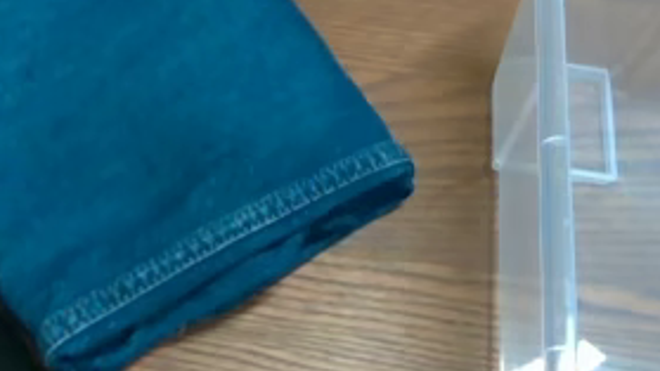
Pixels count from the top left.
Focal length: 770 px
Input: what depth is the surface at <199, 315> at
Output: Approx. 34.3 cm
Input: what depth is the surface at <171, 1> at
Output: Approx. 37.8 cm
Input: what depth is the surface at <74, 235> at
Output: Approx. 33.0 cm
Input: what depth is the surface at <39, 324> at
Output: Approx. 30.9 cm
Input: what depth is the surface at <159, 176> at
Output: Approx. 34.2 cm
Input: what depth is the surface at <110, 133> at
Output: Approx. 35.5 cm
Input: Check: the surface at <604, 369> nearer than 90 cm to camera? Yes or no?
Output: Yes
